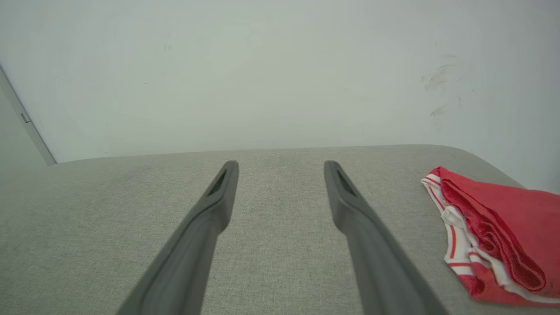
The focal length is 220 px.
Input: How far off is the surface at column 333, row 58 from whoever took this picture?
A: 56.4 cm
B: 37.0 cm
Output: A
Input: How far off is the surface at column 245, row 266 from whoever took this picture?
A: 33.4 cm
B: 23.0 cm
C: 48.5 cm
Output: B
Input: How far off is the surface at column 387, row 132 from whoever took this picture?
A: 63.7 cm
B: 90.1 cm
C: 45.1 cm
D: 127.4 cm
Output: A
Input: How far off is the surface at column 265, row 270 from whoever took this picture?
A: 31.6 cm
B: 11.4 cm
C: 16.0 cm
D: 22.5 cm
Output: D
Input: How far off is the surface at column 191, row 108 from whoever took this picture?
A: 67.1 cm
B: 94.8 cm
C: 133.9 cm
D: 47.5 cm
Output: A
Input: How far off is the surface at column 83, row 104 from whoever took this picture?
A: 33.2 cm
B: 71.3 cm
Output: B
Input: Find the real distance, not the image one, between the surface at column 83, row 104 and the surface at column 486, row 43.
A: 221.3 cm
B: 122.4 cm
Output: B
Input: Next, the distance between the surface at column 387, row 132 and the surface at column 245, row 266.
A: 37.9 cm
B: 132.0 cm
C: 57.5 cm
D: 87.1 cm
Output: C
